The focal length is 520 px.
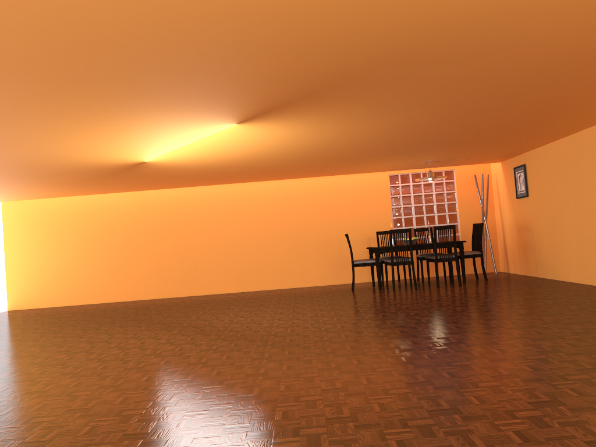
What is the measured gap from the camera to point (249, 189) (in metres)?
8.40

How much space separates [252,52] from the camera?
2.62 meters

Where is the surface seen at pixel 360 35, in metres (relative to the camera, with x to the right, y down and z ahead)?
(0.30, -0.91, 2.51)

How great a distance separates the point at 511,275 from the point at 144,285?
570cm

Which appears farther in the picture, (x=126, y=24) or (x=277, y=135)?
(x=277, y=135)

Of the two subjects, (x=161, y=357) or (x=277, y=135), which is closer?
(x=161, y=357)

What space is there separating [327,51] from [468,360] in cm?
186

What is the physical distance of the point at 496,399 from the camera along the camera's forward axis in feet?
7.25

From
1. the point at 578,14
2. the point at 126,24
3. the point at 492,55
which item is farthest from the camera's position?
the point at 492,55

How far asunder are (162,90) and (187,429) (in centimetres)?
195

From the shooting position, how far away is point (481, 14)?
7.79 ft

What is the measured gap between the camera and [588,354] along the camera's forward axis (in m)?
2.83

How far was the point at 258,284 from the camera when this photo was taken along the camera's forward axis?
329 inches

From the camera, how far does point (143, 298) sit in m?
8.34

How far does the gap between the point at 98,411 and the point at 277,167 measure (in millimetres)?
4545

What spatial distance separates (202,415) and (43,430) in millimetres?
694

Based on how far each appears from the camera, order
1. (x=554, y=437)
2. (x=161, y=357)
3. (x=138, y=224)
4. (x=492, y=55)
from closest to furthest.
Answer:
(x=554, y=437), (x=492, y=55), (x=161, y=357), (x=138, y=224)

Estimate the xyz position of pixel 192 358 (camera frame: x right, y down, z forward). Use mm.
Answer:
(-726, 926, 3548)

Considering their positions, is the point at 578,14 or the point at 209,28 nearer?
the point at 209,28

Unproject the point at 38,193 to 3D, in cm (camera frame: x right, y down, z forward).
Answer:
(-368, -43, 733)

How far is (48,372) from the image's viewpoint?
3.45m

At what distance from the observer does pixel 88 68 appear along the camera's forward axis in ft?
8.71

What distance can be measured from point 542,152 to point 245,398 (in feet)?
18.5
